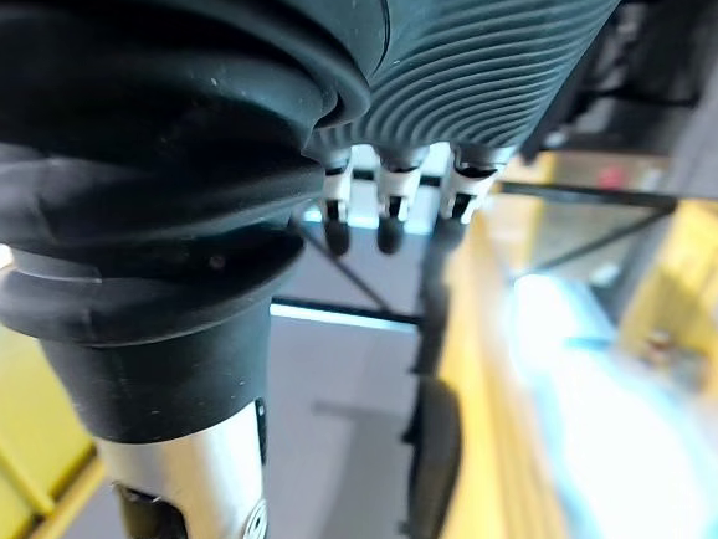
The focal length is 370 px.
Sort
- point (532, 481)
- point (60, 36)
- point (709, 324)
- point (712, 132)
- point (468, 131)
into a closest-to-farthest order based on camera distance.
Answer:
point (60, 36)
point (468, 131)
point (532, 481)
point (709, 324)
point (712, 132)

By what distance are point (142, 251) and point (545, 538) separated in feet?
1.087

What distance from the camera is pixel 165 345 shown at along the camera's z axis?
5.8cm

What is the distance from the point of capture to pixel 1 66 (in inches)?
1.35

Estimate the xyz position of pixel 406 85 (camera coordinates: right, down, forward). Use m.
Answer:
(0.008, -0.032, 0.067)

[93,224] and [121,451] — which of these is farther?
[121,451]

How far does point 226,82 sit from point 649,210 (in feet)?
3.584

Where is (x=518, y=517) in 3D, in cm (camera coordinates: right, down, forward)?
(11.7, 18.2, 26.5)

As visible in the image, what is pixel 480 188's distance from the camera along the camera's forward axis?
0.136 metres

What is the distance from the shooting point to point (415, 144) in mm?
85

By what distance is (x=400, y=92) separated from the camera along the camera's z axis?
69 mm

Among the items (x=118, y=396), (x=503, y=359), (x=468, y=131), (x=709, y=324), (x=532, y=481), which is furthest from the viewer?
(x=709, y=324)

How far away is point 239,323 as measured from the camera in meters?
0.065

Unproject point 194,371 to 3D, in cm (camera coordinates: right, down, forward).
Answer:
(-2.9, 1.8, 6.3)

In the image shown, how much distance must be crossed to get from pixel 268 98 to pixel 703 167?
1.468 m

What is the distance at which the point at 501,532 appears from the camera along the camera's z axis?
256 mm

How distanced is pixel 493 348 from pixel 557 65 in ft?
1.288

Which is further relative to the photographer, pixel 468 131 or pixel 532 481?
pixel 532 481

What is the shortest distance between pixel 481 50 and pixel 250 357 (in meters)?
0.067

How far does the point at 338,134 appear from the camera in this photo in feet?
0.277

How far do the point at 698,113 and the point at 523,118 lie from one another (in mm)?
1503

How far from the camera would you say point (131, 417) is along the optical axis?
0.205 ft

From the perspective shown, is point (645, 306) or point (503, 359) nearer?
point (503, 359)
